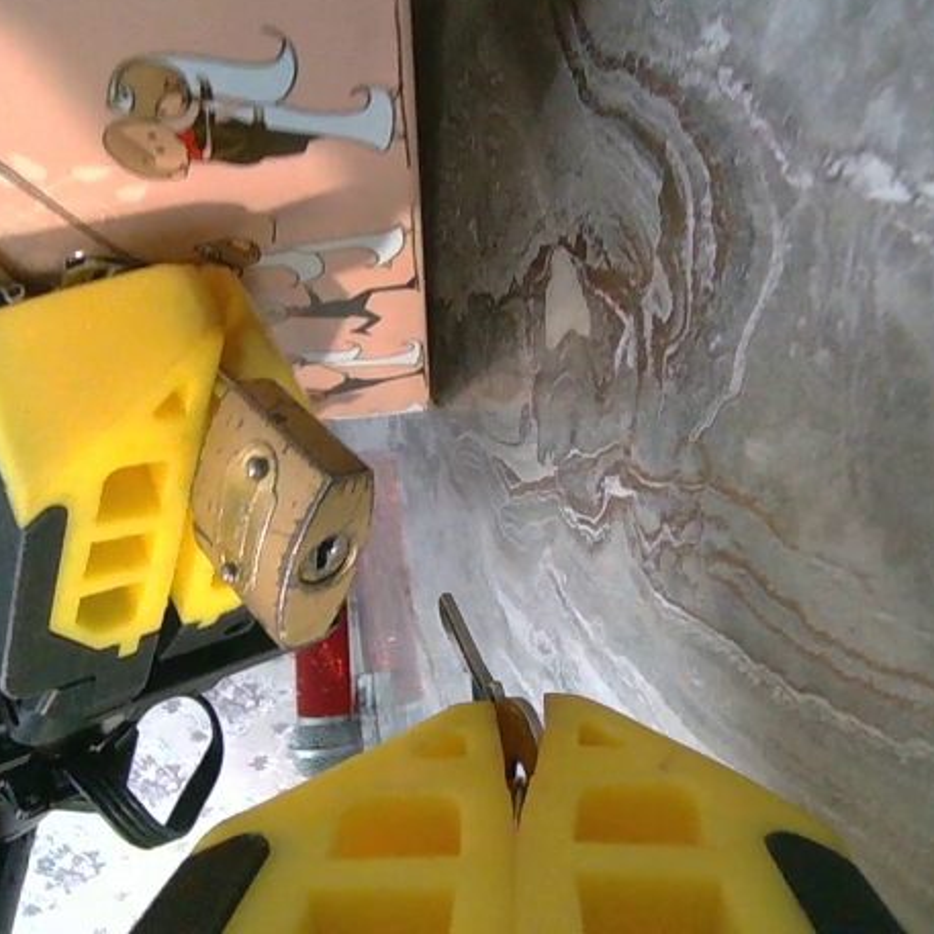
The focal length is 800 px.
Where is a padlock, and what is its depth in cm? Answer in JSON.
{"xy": [285, 511], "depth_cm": 9.9}
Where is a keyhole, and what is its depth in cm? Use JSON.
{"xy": [325, 558], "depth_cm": 10.4}
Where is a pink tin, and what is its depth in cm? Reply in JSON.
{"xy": [37, 137], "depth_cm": 9.4}
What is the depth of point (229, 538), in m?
0.106
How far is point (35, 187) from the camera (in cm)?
10.1
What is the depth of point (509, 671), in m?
0.193
